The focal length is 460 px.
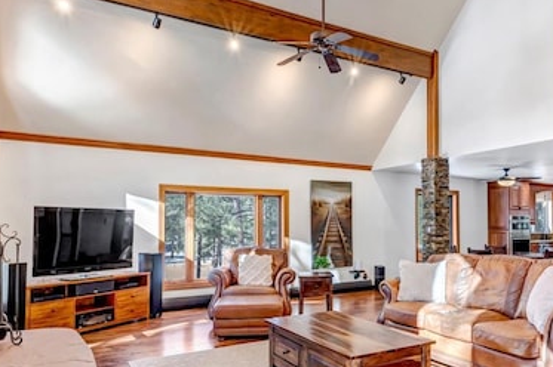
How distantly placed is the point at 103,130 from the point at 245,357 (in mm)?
3796

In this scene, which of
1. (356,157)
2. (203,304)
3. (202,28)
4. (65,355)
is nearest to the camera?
(65,355)

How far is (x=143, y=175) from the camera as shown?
691 centimetres

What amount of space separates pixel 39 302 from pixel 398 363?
418cm

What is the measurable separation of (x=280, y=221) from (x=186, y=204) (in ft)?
5.25

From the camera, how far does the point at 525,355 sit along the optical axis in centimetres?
302

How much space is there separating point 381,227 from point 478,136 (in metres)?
2.93

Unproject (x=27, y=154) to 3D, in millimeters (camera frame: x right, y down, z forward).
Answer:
(-3117, -342, 6285)

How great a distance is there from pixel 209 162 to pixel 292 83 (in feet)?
5.91

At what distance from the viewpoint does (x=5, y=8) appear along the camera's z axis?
5.05 m

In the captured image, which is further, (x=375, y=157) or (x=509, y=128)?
(x=375, y=157)

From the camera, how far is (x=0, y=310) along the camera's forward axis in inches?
110

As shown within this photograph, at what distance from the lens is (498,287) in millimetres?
3955

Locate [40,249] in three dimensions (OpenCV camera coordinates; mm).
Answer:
(-2766, 805, 5787)

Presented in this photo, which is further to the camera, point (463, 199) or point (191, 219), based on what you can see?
point (463, 199)

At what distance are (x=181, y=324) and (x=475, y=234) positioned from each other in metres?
6.66

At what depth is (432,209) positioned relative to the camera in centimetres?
682

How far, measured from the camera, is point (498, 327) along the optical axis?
3.31 meters

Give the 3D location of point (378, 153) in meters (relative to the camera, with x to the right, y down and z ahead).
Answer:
(1.91, -0.55, 8.37)

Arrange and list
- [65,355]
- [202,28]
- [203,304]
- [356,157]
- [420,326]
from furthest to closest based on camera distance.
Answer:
[356,157] → [203,304] → [202,28] → [420,326] → [65,355]

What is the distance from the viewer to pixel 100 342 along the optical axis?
202 inches

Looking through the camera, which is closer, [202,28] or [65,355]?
[65,355]

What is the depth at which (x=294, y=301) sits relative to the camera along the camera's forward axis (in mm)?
7355
